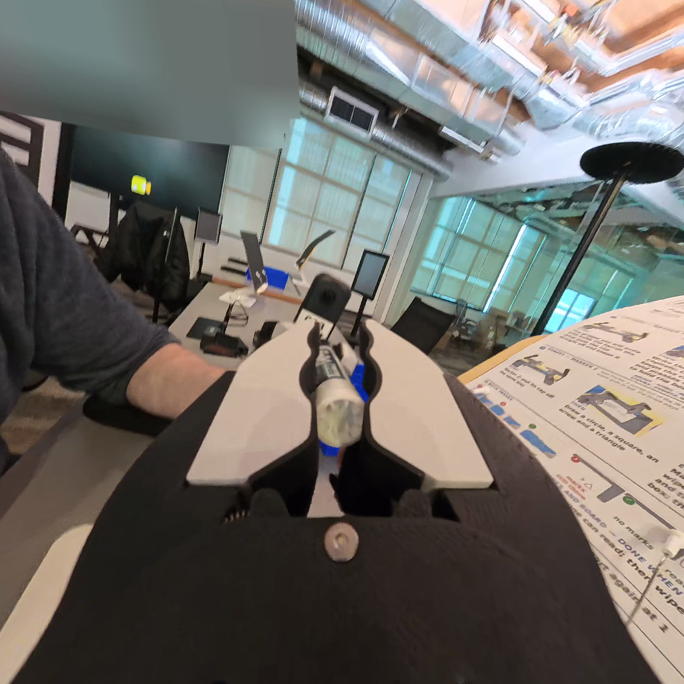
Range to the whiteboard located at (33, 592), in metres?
Roughly 0.236 m.
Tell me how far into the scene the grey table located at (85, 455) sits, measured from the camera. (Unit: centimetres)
Roughly 36.5 cm.
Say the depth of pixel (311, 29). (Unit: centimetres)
Roughly 255.9 cm.
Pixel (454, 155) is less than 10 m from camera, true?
Yes.
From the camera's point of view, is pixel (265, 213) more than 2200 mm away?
Yes.
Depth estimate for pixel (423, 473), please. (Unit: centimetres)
Roughly 6.5 cm.
